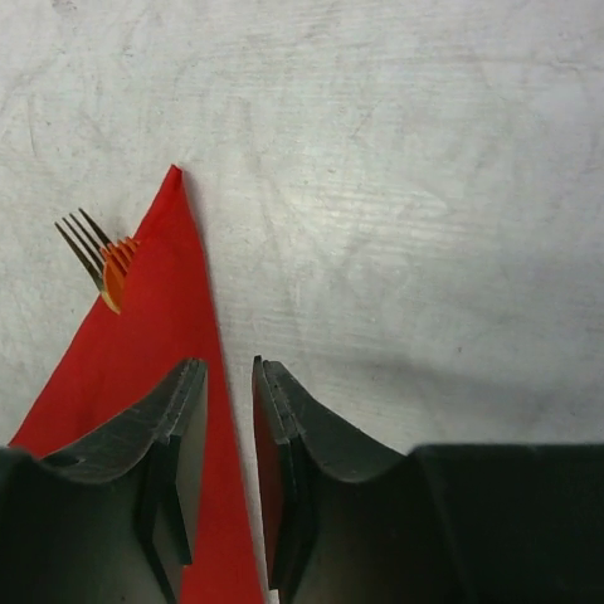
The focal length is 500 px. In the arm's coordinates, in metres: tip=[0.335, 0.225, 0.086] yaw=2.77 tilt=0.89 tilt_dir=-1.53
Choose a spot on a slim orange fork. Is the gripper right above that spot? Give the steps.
Slim orange fork: pixel (110, 267)
Where the gripper would land: (305, 329)
Error right in the image ≈ -0.101 m
Error up in the image ≈ 0.027 m
Image right, in the arm's axes = (cos(yaw), sin(yaw)) = (cos(2.77), sin(2.77)) = (-0.932, 0.363)
Image up, in the arm's axes = (-sin(yaw), cos(yaw)) = (-0.363, -0.932)
Move = error right * image right + error up * image up = -0.101 * (-0.932, 0.363) + 0.027 * (-0.363, -0.932) = (0.084, -0.062) m
New position = tip + move = (0.335, 0.225) + (0.084, -0.062) = (0.419, 0.163) m
Distance to move = sqrt(0.084^2 + (-0.062)^2) = 0.104 m
Lined up (within 0.02 m)? 0.104 >= 0.02, so no
